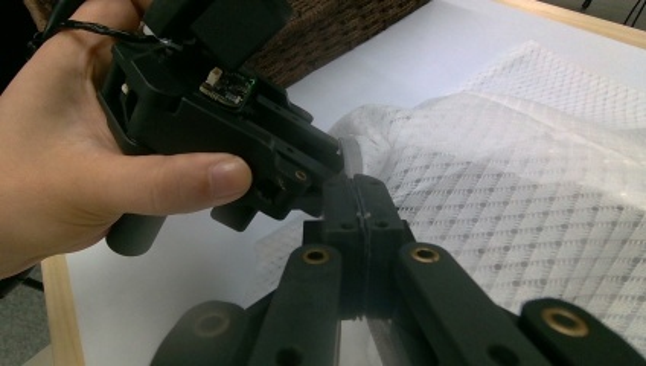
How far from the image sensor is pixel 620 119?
0.25 meters

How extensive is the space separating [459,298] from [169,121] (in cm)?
10.3

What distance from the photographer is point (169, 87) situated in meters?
0.11

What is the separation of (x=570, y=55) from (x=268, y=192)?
1.069 ft

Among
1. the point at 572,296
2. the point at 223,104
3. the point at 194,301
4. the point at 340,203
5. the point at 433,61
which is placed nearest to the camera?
the point at 340,203

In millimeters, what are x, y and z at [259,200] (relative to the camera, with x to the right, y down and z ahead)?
(-25, 7, 130)

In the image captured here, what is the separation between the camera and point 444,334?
51 millimetres

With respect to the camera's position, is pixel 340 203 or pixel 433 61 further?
pixel 433 61

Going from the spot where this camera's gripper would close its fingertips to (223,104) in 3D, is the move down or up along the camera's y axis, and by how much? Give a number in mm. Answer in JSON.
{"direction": "up", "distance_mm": 35}

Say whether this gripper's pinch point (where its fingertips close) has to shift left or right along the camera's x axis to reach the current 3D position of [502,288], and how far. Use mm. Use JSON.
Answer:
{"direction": "right", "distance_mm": 91}

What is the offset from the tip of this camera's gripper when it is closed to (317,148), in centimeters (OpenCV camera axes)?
(-1.1, -2.4, 6.1)

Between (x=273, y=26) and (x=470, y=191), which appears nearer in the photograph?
(x=273, y=26)

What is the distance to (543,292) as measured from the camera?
0.18 m

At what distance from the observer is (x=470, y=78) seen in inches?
12.22

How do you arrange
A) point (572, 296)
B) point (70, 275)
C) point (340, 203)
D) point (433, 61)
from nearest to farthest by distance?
1. point (340, 203)
2. point (572, 296)
3. point (70, 275)
4. point (433, 61)

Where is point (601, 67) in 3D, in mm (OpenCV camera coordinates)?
(242, -100, 286)

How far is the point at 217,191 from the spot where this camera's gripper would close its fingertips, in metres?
0.04

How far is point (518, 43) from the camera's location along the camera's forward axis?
32.6 centimetres

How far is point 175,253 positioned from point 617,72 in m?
0.40

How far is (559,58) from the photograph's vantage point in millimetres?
302

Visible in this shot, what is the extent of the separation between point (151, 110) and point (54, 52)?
54 millimetres

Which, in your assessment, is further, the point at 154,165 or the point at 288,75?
the point at 288,75

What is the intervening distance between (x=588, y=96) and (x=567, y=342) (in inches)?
11.87

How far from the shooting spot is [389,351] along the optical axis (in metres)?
0.08

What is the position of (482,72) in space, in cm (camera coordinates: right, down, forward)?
(15.1, -10.4, 31.1)

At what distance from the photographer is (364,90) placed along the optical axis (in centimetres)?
32.8

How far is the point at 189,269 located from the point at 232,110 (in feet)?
0.55
